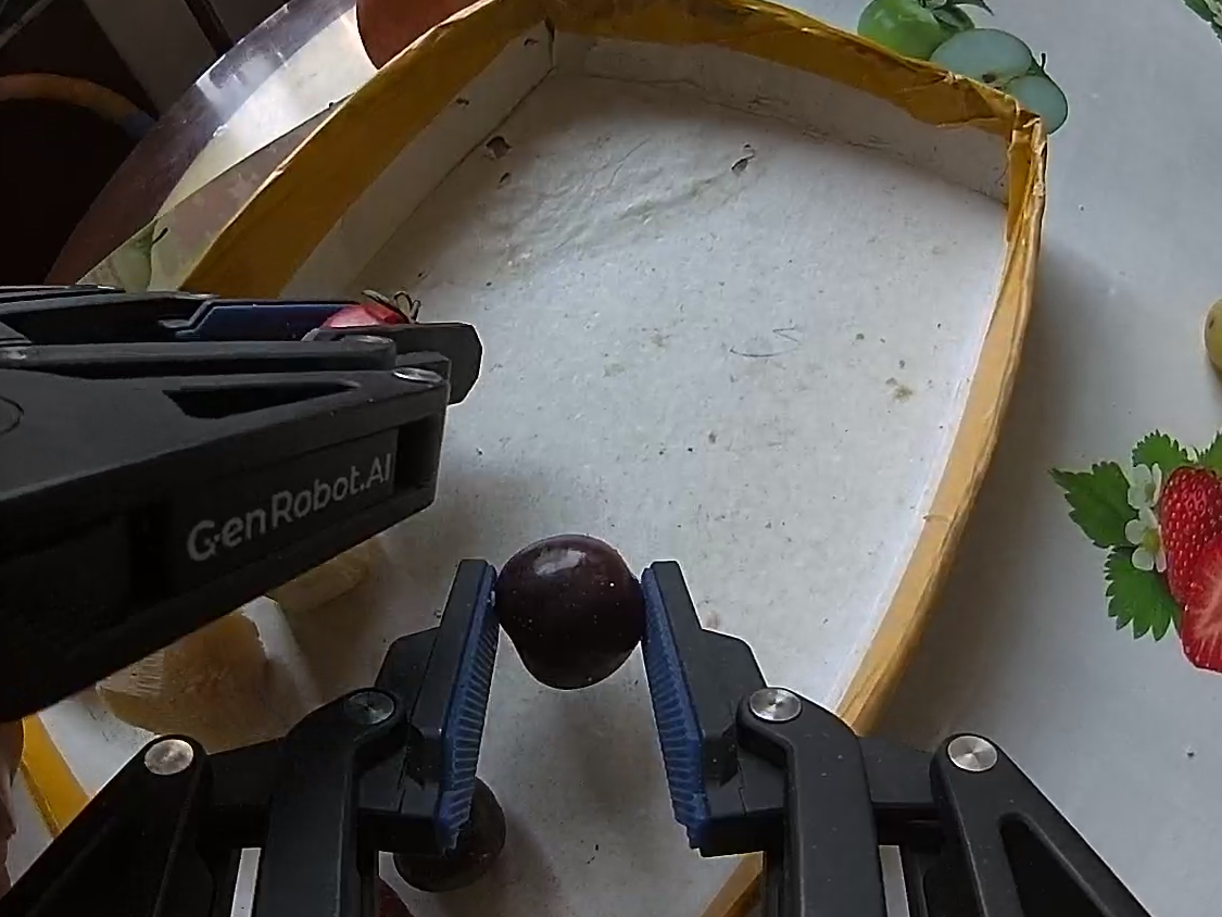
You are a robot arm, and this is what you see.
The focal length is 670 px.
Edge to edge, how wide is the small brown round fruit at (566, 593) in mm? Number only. 24
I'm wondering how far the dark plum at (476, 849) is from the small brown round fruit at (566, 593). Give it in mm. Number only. 57
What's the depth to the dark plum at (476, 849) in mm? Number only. 109
